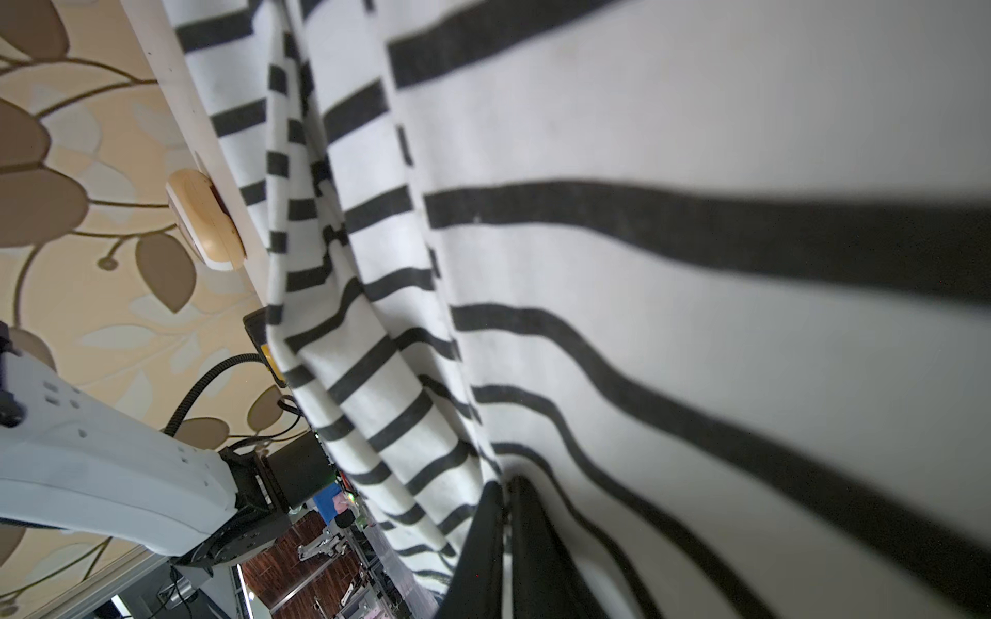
**Question:** Determine how far the end effector tips are from the black-striped cloth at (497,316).
**Answer:** Roughly 53 millimetres

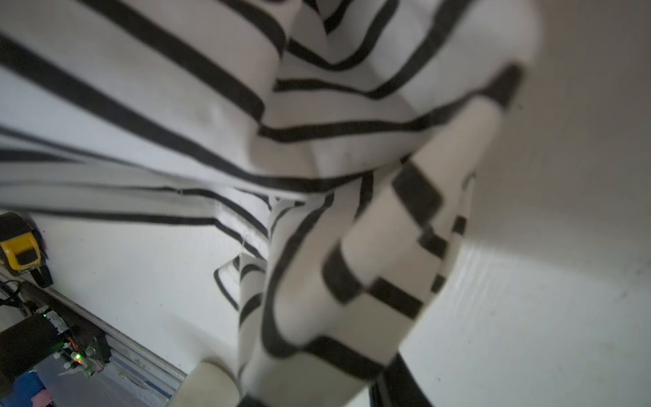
**Question:** Determine how far the end effector tips are from the black-striped cloth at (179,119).
**Answer:** Roughly 88 millimetres

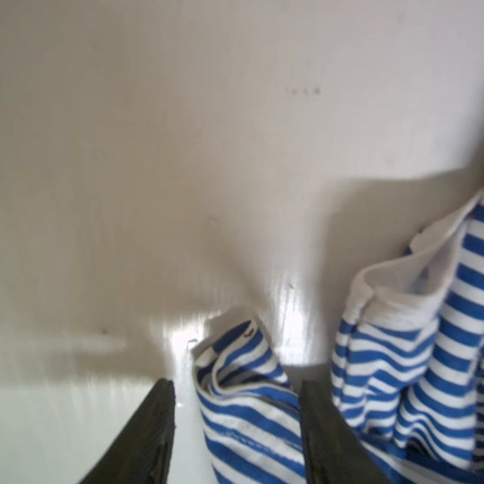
**Question:** Determine how far the end effector tips are from the cloth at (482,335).
**Answer:** Roughly 88 millimetres

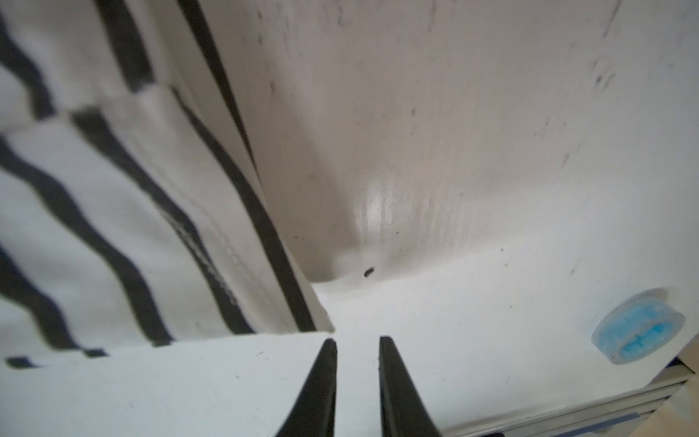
**Question:** Determine how far the end effector tips are from the black-striped cloth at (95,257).
**Answer:** Roughly 88 millimetres

